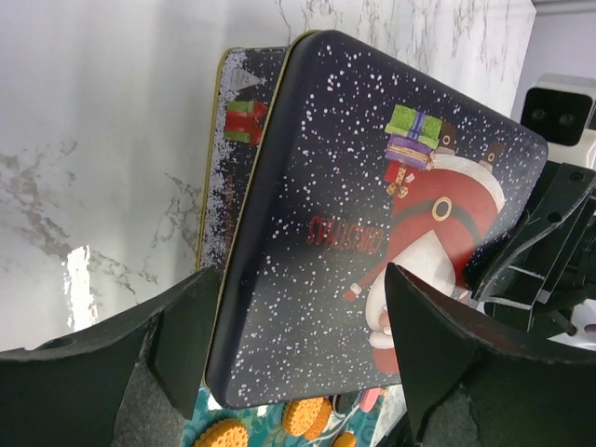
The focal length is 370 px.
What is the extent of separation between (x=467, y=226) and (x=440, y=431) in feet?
0.441

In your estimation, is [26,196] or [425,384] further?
[26,196]

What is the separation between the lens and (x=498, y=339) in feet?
0.233

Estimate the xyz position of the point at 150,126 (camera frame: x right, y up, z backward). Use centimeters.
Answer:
(-6.8, 4.4, -16.1)

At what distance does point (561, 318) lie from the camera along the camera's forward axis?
335 mm

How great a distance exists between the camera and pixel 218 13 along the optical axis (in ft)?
0.562

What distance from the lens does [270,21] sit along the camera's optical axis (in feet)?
0.644

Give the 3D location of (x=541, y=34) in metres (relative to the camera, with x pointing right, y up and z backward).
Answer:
(0.447, 0.356, -0.677)

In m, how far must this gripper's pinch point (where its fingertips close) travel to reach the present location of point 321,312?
0.027

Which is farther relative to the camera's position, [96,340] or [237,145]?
[237,145]

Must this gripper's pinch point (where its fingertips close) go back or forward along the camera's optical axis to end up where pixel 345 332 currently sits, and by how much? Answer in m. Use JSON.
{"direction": "forward", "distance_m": 0.028}

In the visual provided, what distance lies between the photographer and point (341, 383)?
0.621ft

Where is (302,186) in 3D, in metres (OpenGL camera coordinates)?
(0.000, 0.015, -0.142)

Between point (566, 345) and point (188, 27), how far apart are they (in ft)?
0.581

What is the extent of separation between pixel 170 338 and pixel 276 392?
85mm

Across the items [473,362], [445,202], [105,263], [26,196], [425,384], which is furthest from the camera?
[445,202]

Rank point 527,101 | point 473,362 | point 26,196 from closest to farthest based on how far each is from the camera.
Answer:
point 473,362, point 26,196, point 527,101

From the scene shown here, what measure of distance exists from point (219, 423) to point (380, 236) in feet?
0.560

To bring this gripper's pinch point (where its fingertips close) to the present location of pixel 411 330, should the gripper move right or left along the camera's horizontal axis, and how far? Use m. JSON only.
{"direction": "right", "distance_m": 0.034}

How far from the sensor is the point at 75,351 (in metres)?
0.064

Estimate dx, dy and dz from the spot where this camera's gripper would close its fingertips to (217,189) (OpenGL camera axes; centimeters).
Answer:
(-4.2, 3.6, -3.5)

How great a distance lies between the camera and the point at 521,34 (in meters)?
0.605

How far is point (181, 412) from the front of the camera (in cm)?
10.5

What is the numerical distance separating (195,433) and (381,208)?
186mm

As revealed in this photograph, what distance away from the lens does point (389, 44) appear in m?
0.295

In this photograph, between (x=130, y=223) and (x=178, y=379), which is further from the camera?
(x=130, y=223)

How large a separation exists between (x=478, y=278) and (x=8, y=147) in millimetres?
234
